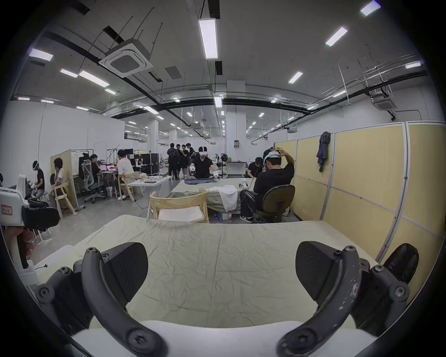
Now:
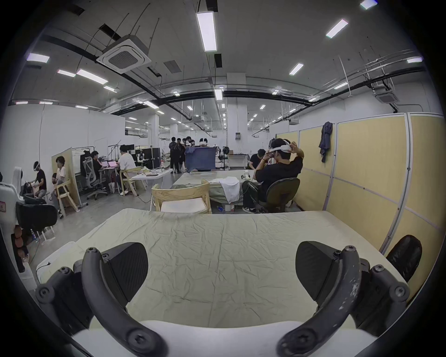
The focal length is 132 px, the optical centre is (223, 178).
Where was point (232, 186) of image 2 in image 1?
[229, 195]
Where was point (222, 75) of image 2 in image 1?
[222, 82]
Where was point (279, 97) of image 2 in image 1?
[278, 105]
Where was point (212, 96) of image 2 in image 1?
[212, 103]
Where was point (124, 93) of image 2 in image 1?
[125, 97]
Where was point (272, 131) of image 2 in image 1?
[270, 139]
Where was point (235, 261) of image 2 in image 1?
[232, 271]
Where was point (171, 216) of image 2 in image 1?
[168, 224]
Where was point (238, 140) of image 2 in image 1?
[236, 147]
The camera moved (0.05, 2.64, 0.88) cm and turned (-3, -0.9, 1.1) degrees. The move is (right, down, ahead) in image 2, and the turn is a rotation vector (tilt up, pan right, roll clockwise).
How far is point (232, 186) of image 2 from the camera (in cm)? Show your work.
Match in image 1: (229, 195)
Lens distortion: small
With the camera's turn undone = (229, 195) rotated by (3, 0.9, -1.1) degrees = (231, 188)
Disparity in y = 188 − 186 = 2 px, too small to triangulate
Depth ≈ 199.9 cm
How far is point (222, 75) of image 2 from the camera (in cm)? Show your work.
Match in image 1: (222, 82)
Lens distortion: too large to triangulate
Depth ≈ 581.0 cm
